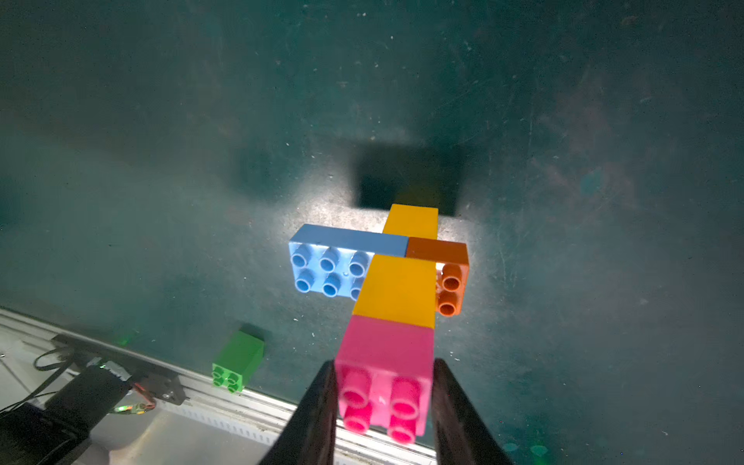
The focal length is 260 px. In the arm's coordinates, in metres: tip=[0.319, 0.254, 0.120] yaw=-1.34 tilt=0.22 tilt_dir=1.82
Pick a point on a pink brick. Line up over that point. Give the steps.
Pink brick: pixel (381, 386)
Where the gripper would land: (377, 378)
Offset right in the image ~ 0.002 m
Offset up in the image ~ 0.005 m, after correcting for the viewing angle (in raw pixels, the point is below the landing spot)
Image right, in the arm's axes = (cos(yaw), sin(yaw)) = (cos(-1.34), sin(-1.34)) = (0.229, -0.973)
Image up, in the arm's axes = (-sin(yaw), cos(yaw)) = (0.973, 0.229)
Move = offset right * image right + offset up * image up = 0.002 * (0.229, -0.973) + 0.005 * (0.973, 0.229) = (0.005, -0.001) m
New position = tip + move = (0.319, 0.254) + (0.005, -0.001) = (0.324, 0.253) m
Length of the move = sqrt(0.005**2 + (-0.001)**2) = 0.005 m
Already lined up (within 0.02 m)? 0.005 < 0.02, so yes
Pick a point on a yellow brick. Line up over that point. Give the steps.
Yellow brick: pixel (395, 290)
Where the gripper would land: (377, 378)
Offset right in the image ~ 0.001 m
Offset up in the image ~ 0.015 m
Image right, in the arm's axes = (cos(yaw), sin(yaw)) = (cos(-1.34), sin(-1.34)) = (0.229, -0.973)
Image up, in the arm's axes = (-sin(yaw), cos(yaw)) = (0.973, 0.229)
Move = offset right * image right + offset up * image up = 0.001 * (0.229, -0.973) + 0.015 * (0.973, 0.229) = (0.015, 0.002) m
New position = tip + move = (0.319, 0.254) + (0.015, 0.002) = (0.334, 0.256) m
Length of the move = sqrt(0.015**2 + 0.002**2) = 0.015 m
Already lined up (within 0.02 m)? 0.015 < 0.02, so yes
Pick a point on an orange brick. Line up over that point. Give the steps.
Orange brick: pixel (451, 278)
Where the gripper would land: (377, 378)
Offset right in the image ~ 0.027 m
Offset up in the image ~ 0.008 m
Image right, in the arm's axes = (cos(yaw), sin(yaw)) = (cos(-1.34), sin(-1.34)) = (0.229, -0.973)
Image up, in the arm's axes = (-sin(yaw), cos(yaw)) = (0.973, 0.229)
Move = offset right * image right + offset up * image up = 0.027 * (0.229, -0.973) + 0.008 * (0.973, 0.229) = (0.014, -0.024) m
New position = tip + move = (0.319, 0.254) + (0.014, -0.024) = (0.333, 0.230) m
Length of the move = sqrt(0.014**2 + (-0.024)**2) = 0.028 m
Already lined up (within 0.02 m)? 0.028 >= 0.02, so no
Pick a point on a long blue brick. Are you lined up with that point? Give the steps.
Long blue brick: pixel (331, 265)
Where the gripper would land: (377, 378)
Offset right in the image ~ -0.037 m
Offset up in the image ~ 0.007 m
Image right, in the arm's axes = (cos(yaw), sin(yaw)) = (cos(-1.34), sin(-1.34)) = (0.229, -0.973)
Image up, in the arm's axes = (-sin(yaw), cos(yaw)) = (0.973, 0.229)
Move = offset right * image right + offset up * image up = -0.037 * (0.229, -0.973) + 0.007 * (0.973, 0.229) = (-0.002, 0.038) m
New position = tip + move = (0.319, 0.254) + (-0.002, 0.038) = (0.317, 0.292) m
Length of the move = sqrt((-0.002)**2 + 0.038**2) = 0.038 m
Lined up (within 0.02 m)? 0.038 >= 0.02, so no
